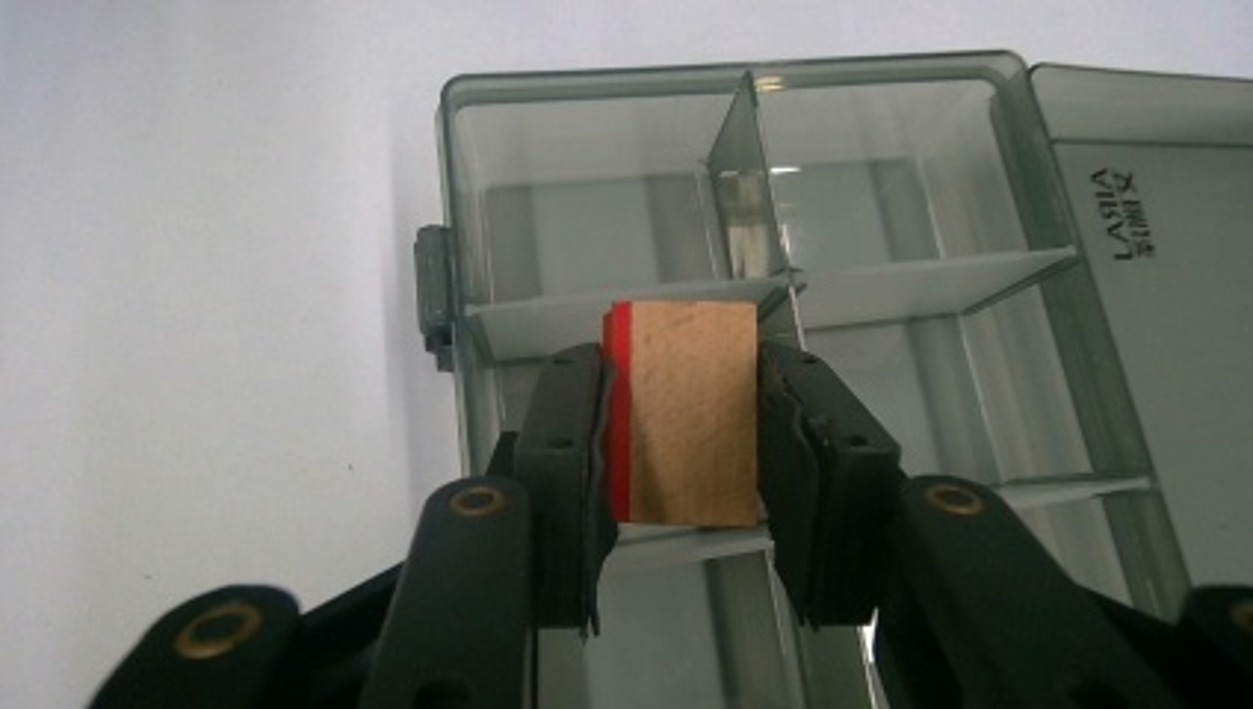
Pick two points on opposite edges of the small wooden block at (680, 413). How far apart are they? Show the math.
Real size ≈ 2.9 cm
Edges: (679, 301), (682, 523)
Size in pixels = √((682 − 679)² + (523 − 301)²) = 222 px
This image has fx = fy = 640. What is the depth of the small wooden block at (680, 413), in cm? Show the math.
Distance = focal length × real size ÷ size in pixels = 640 × 2.9 ÷ 222 = 8.4 cm
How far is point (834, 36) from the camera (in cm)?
19.3
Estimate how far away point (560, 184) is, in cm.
17.0
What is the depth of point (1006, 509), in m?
0.066
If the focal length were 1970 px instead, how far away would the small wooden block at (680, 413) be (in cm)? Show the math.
Distance = focal length × real size ÷ size in pixels = 1970 × 2.9 ÷ 222 = 25.7 cm
